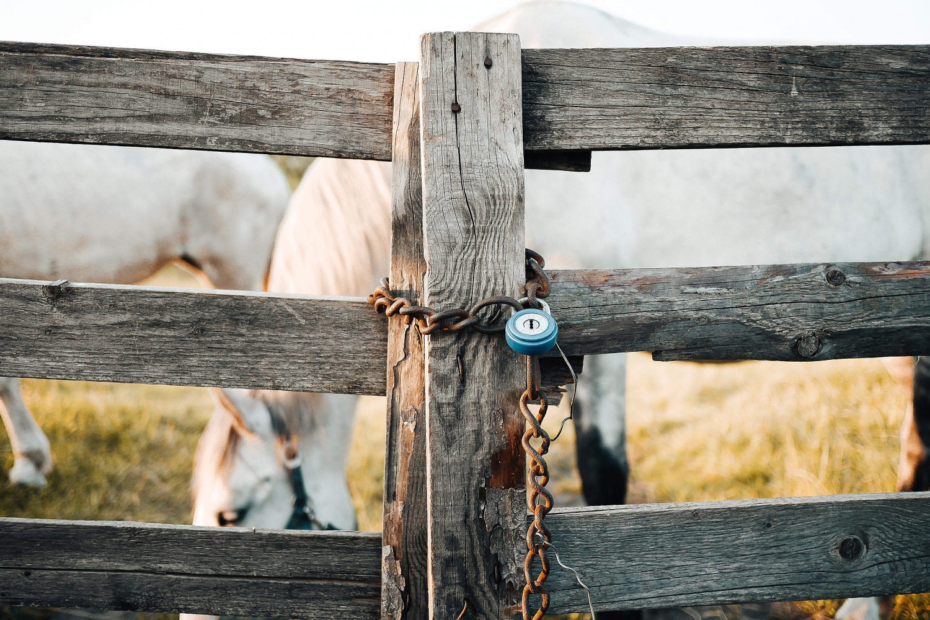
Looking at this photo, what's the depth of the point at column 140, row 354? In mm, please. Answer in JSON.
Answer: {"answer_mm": 915}
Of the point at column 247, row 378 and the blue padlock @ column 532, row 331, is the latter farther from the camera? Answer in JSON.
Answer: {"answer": false}
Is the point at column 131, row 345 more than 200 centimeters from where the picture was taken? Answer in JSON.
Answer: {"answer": false}
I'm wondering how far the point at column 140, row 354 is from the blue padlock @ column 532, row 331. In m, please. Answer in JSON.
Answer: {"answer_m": 0.458}
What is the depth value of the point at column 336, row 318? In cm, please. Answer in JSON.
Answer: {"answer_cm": 91.7}
